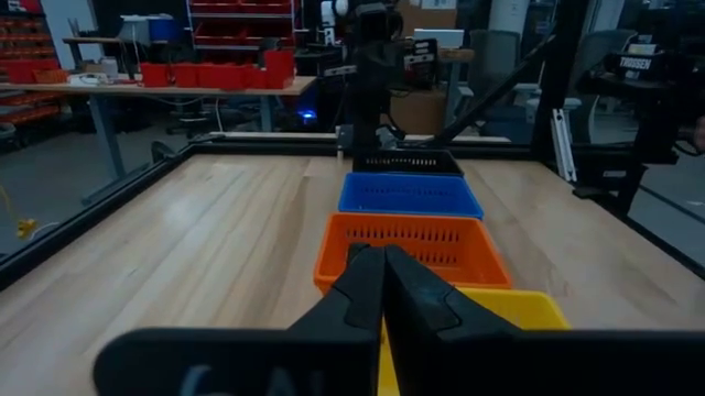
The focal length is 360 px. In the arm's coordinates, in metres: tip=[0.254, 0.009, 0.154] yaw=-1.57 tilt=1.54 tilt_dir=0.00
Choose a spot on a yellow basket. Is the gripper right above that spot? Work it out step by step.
Yellow basket: pixel (527, 308)
Spot straight below the gripper: below the picture
Error right in the picture ≈ 0.110 m
Error up in the picture ≈ 0.107 m
Picture right, in the arm's axes = (cos(yaw), sin(yaw)) = (cos(-1.57), sin(-1.57)) = (0.001, -1.000)
Picture up, in the arm's axes = (-sin(yaw), cos(yaw)) = (1.000, 0.001)
Move = error right · picture right + error up · picture up = 0.110 · (0.001, -1.000) + 0.107 · (1.000, 0.001) = (0.107, -0.110) m
Target = tip + move = (0.254, 0.009) + (0.107, -0.110) = (0.361, -0.101) m
Distance to move = √(0.107² + (-0.110)²) = 0.153 m
Lined up (within 0.02 m)? 0.153 ≥ 0.02, so no
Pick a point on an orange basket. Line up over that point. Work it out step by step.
Orange basket: pixel (446, 242)
Spot straight below the gripper: below the picture
Error right in the picture ≈ 0.083 m
Error up in the picture ≈ 0.229 m
Picture right, in the arm's axes = (cos(yaw), sin(yaw)) = (cos(-1.57), sin(-1.57)) = (0.001, -1.000)
Picture up, in the arm's axes = (-sin(yaw), cos(yaw)) = (1.000, 0.001)
Move = error right · picture right + error up · picture up = 0.083 · (0.001, -1.000) + 0.229 · (1.000, 0.001) = (0.229, -0.083) m
Target = tip + move = (0.254, 0.009) + (0.229, -0.083) = (0.483, -0.074) m
Distance to move = √(0.229² + (-0.083)²) = 0.244 m
Already lined up (within 0.02 m)? 0.244 ≥ 0.02, so no
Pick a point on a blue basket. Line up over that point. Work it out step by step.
Blue basket: pixel (378, 193)
Spot straight below the gripper: below the picture
Error right in the picture ≈ 0.019 m
Error up in the picture ≈ 0.351 m
Picture right, in the arm's axes = (cos(yaw), sin(yaw)) = (cos(-1.57), sin(-1.57)) = (0.001, -1.000)
Picture up, in the arm's axes = (-sin(yaw), cos(yaw)) = (1.000, 0.001)
Move = error right · picture right + error up · picture up = 0.019 · (0.001, -1.000) + 0.351 · (1.000, 0.001) = (0.351, -0.019) m
Target = tip + move = (0.254, 0.009) + (0.351, -0.019) = (0.605, -0.010) m
Distance to move = √(0.351² + (-0.019)²) = 0.352 m
Already lined up (within 0.02 m)? 0.352 ≥ 0.02, so no
